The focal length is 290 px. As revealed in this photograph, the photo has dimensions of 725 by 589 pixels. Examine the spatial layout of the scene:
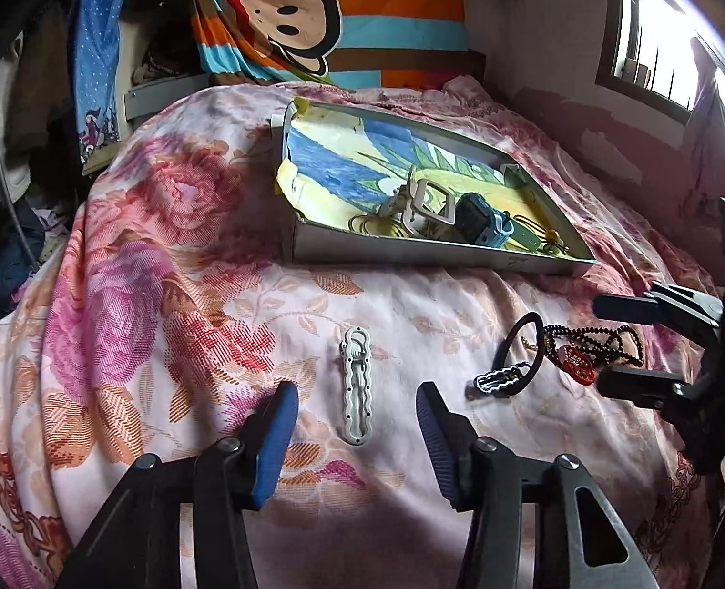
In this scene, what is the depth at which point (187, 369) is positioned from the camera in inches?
4.30

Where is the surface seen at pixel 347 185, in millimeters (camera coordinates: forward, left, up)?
(259, 13, 101)

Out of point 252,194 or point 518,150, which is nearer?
point 252,194

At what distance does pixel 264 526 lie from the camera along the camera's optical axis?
0.254 feet

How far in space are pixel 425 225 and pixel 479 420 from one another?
159 mm

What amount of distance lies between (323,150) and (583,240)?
13.24 inches

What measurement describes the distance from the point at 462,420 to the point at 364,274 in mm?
125

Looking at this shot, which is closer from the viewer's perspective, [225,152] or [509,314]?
[509,314]

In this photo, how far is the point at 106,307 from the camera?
0.401 feet

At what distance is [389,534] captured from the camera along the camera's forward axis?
7.4 centimetres

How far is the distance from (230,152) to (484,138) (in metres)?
0.934

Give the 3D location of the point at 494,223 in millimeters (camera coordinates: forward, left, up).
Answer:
(215, -105, 58)

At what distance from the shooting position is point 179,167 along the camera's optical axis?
0.250 metres

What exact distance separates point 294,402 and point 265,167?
0.783 feet

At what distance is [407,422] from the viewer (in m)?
0.130

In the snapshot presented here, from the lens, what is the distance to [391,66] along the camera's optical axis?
4.046 ft

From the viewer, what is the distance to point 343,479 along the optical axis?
0.282 feet

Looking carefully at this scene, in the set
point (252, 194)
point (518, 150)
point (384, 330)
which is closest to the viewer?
point (384, 330)

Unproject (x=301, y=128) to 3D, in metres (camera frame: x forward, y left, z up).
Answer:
(0.306, 0.071, 0.199)

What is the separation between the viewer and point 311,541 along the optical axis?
73 mm

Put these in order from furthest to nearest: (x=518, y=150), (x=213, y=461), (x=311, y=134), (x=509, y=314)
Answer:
(x=518, y=150)
(x=311, y=134)
(x=509, y=314)
(x=213, y=461)

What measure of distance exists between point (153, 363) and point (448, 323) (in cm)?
17.1

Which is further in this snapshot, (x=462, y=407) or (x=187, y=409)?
(x=462, y=407)
